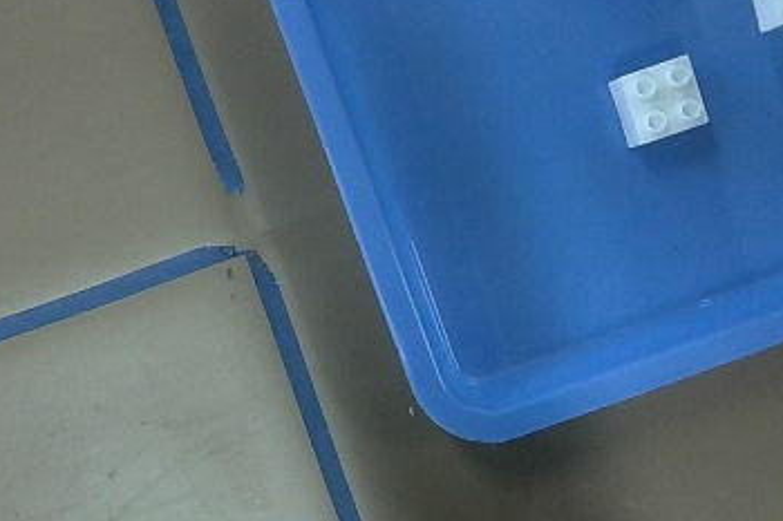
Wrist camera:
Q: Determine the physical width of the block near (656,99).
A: 3.7 cm
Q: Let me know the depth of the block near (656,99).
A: 46.5 cm
